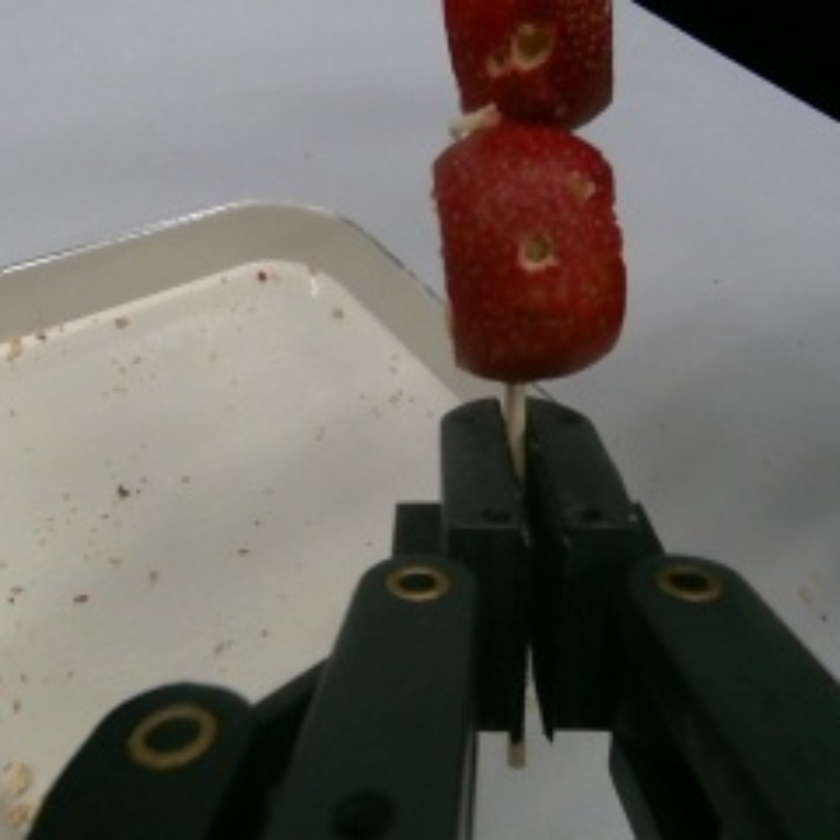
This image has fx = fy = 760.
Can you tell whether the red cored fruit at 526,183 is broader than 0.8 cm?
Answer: yep
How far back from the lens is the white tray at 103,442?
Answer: Roughly 18 cm from the viewpoint.
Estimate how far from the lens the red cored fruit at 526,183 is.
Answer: The depth is 8 cm.
